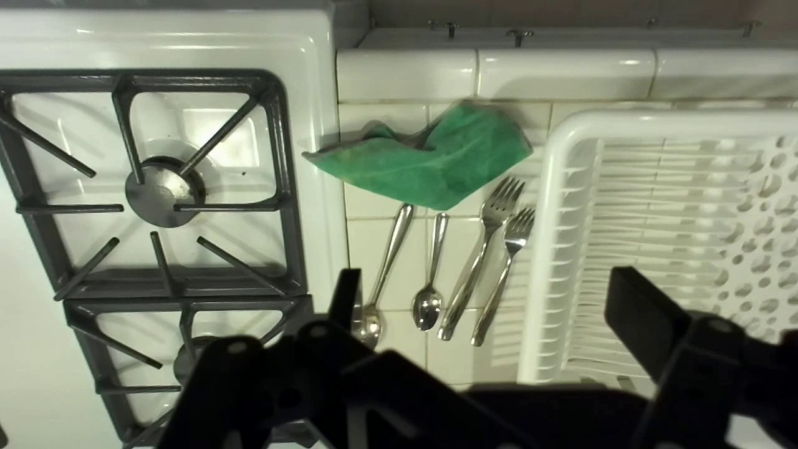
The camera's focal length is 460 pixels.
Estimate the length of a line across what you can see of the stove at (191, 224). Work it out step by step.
True span ≈ 32.4 cm
Edge pixels: (27, 229), (344, 220)
Span in the image = √((344 − 27)² + (229 − 220)²) = 317 px
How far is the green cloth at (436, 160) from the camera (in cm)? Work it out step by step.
True span ≈ 15.5 cm
Edge pixels: (348, 182), (525, 138)
Span in the image = √((525 − 348)² + (182 − 138)²) = 182 px
Depth = focal length × true span ÷ span in the image = 460 × 15.5 ÷ 182 = 39.2 cm
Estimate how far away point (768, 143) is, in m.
0.41
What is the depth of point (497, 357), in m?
0.54
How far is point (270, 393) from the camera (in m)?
0.11
